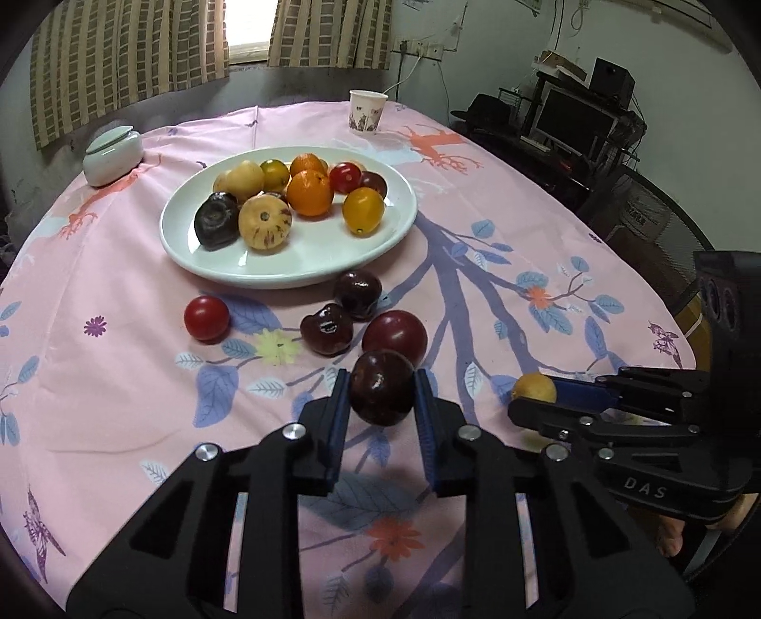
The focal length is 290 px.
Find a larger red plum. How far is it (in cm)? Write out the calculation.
Location: (394, 337)
Endpoints: (367, 327), (427, 343)
Apparent size = √((427 - 367)² + (343 - 327)²) = 62 px
Real size ≈ 3.7 cm
Distance = focal length × real size / apparent size = 290 × 3.7 / 62 = 17.3 cm
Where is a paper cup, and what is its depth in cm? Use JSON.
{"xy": [367, 111], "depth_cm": 45.0}
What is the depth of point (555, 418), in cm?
12.1
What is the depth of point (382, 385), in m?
0.11
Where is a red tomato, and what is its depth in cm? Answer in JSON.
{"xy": [206, 317], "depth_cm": 16.3}
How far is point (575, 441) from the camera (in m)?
0.10
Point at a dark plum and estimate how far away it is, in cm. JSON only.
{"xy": [381, 392], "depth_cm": 10.7}
